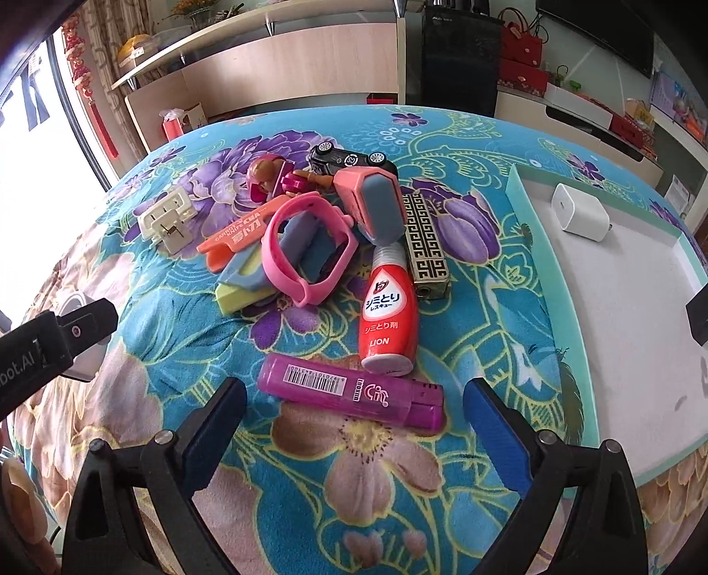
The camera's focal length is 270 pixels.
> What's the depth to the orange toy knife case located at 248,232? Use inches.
approximately 5.9in
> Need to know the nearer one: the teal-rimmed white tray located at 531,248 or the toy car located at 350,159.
the teal-rimmed white tray
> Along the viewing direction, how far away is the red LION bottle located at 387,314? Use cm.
approximately 11.4cm
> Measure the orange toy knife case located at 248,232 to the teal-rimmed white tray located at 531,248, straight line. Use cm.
approximately 17.9cm
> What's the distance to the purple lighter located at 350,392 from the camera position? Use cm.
approximately 10.4cm
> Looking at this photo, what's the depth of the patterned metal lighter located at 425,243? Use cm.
approximately 14.5cm
